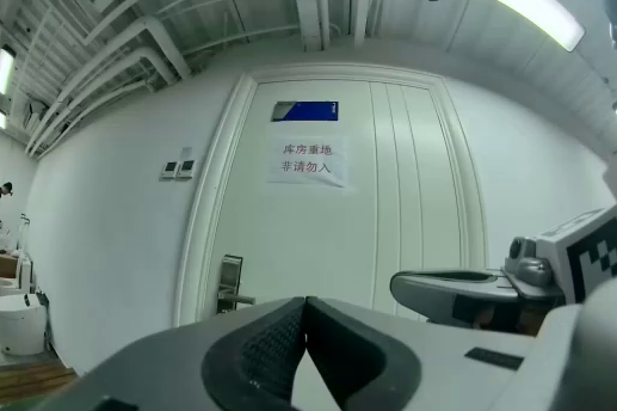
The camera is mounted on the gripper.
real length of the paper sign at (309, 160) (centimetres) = 29
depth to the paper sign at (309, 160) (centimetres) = 65
